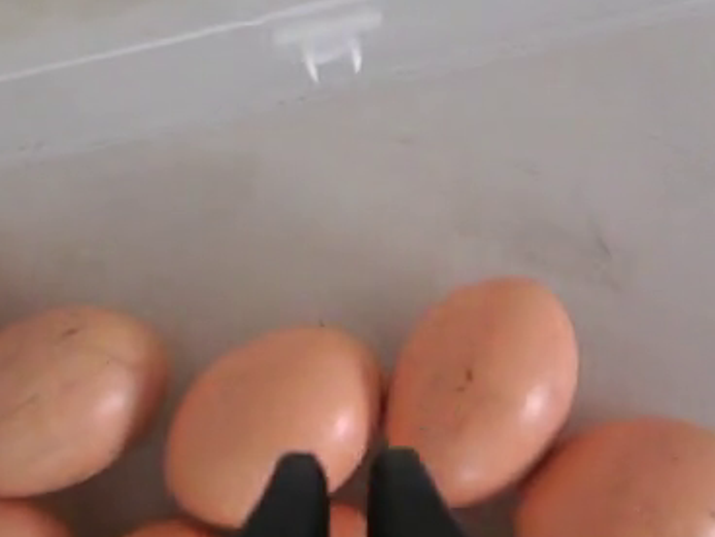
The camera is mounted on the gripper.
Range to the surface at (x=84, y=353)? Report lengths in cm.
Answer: The depth is 23.3 cm.
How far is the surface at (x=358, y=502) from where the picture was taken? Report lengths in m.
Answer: Estimated at 0.255 m.
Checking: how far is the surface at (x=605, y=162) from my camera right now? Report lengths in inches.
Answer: About 10.7 in.
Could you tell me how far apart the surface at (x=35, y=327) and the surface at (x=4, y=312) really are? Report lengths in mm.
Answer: Close to 46 mm.
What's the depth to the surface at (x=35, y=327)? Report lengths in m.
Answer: It's about 0.236 m away.
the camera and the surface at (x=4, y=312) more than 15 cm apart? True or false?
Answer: true
